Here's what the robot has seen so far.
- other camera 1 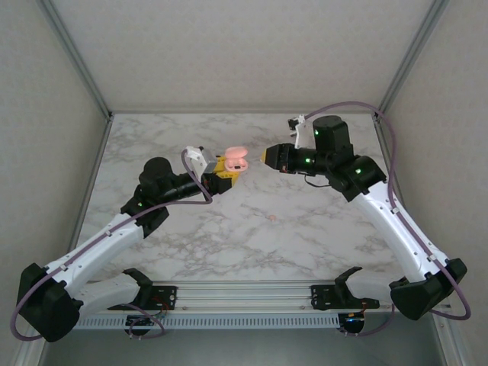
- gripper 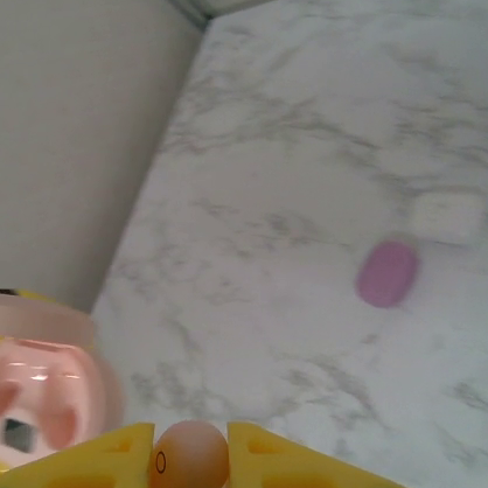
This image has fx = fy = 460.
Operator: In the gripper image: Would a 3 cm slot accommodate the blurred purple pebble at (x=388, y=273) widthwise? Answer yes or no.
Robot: No
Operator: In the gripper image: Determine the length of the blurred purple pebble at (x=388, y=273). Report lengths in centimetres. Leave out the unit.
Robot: 6.1
